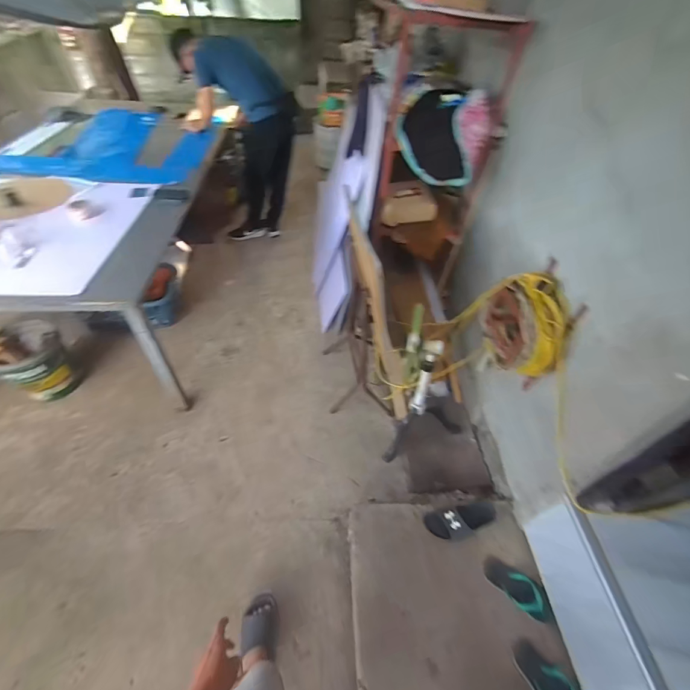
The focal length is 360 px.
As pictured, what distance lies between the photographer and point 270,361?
1.982 metres

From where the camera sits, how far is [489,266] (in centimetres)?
149.2

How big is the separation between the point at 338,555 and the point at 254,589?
33.7 centimetres

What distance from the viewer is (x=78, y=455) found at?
5.546 feet

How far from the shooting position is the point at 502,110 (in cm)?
142.0

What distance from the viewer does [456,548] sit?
4.225 ft

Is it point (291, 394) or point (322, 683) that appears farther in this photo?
point (291, 394)

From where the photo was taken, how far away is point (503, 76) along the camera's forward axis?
1.403 metres

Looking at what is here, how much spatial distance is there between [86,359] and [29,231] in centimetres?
86.9

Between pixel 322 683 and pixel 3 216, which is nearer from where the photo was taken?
pixel 322 683

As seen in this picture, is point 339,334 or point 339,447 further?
point 339,334

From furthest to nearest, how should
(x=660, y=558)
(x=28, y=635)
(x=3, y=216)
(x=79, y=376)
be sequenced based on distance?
1. (x=79, y=376)
2. (x=3, y=216)
3. (x=28, y=635)
4. (x=660, y=558)

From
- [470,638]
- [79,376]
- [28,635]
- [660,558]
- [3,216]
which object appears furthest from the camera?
[79,376]

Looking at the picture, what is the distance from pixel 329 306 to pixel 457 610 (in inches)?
61.33

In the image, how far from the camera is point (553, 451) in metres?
1.210

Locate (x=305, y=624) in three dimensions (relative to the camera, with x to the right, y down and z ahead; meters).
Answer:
(-0.143, 1.014, 1.297)

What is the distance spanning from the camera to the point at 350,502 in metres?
1.575

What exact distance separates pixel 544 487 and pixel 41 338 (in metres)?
2.280

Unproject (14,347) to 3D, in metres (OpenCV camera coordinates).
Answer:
(-1.597, 0.013, 1.730)

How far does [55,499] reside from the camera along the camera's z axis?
1565 millimetres

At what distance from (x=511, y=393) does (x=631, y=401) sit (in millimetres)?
487

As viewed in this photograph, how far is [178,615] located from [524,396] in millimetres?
1464

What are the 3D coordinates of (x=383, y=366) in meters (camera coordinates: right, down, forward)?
(0.178, 0.100, 1.666)
